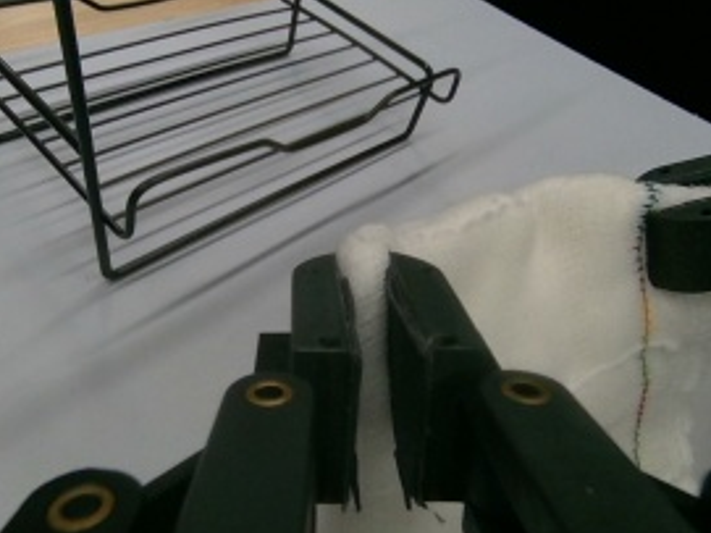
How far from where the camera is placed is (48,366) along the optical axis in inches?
7.51

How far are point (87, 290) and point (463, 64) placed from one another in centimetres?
32.3

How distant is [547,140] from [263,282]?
0.755ft

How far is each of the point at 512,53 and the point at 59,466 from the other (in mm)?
430

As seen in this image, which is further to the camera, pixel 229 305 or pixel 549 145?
pixel 549 145

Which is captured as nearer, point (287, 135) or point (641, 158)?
point (287, 135)

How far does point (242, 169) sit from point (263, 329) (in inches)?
4.00

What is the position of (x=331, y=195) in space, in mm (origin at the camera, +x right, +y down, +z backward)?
(-13, -36, -292)

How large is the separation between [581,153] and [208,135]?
0.772ft

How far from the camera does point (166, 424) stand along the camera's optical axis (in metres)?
0.188

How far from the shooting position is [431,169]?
1.076 feet

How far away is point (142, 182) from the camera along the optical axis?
0.869ft

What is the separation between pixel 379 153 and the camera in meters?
0.327

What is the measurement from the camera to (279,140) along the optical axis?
0.314m

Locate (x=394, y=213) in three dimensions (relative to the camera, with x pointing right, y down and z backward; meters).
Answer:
(0.019, -0.027, -0.293)

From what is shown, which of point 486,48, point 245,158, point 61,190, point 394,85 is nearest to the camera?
point 61,190

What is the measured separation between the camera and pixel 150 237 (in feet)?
0.795

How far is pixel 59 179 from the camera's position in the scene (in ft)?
0.827

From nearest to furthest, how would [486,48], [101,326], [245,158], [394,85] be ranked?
[101,326]
[245,158]
[394,85]
[486,48]

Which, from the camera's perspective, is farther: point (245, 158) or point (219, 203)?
point (245, 158)

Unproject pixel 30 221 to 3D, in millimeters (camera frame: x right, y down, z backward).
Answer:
(-139, -19, -231)

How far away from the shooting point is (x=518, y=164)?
1.158 ft

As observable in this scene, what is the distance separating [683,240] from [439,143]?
0.734ft
